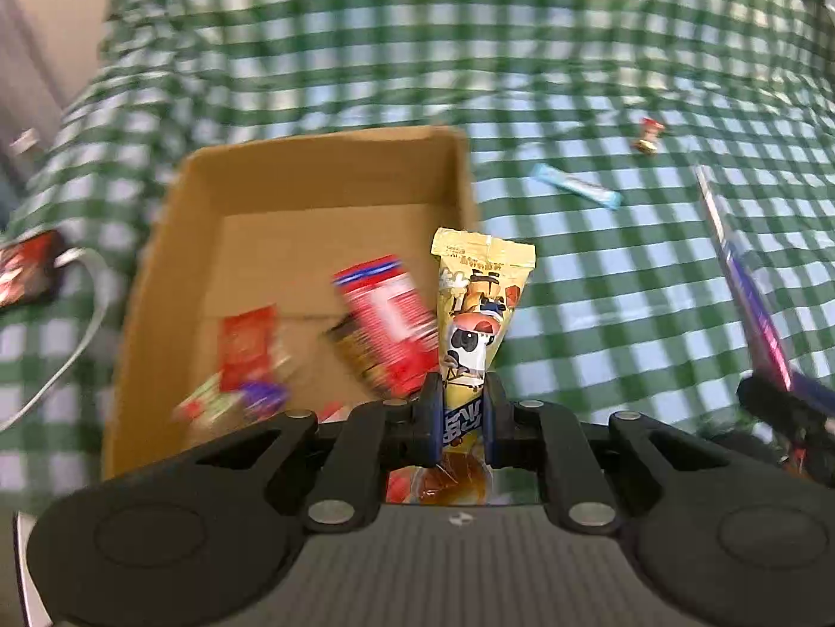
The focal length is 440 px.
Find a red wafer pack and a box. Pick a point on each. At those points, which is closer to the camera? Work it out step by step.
Red wafer pack: pixel (382, 297), depth ≈ 38.8 cm
Box: pixel (260, 225), depth ≈ 45.3 cm
Compare the depths: 38.8 < 45.3
Closer to the camera: red wafer pack
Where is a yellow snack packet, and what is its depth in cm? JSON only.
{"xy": [484, 271], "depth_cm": 15.6}
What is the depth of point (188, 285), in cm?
37.4
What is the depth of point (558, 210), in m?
0.50
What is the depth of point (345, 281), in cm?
39.7
